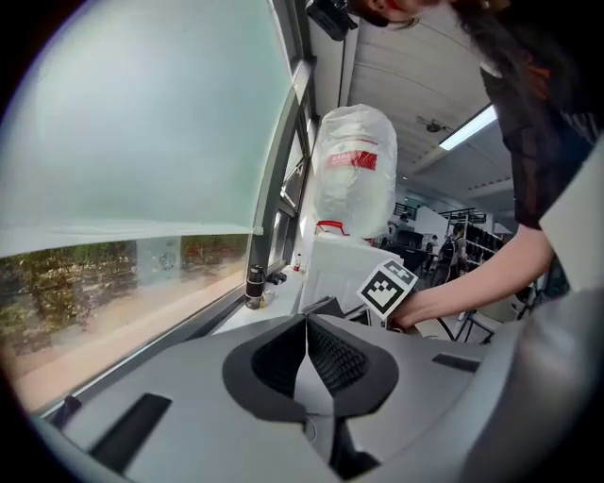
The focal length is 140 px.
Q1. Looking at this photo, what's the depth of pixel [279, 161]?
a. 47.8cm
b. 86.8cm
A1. b.

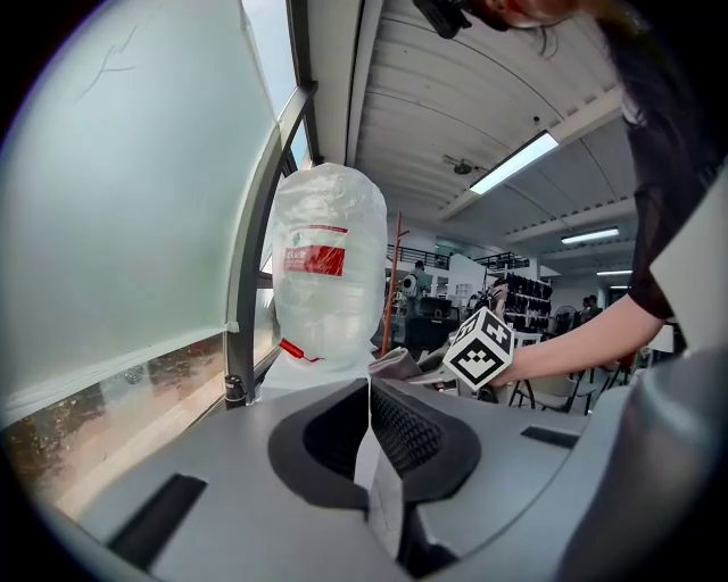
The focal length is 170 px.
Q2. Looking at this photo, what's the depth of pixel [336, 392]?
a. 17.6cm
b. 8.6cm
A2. b.

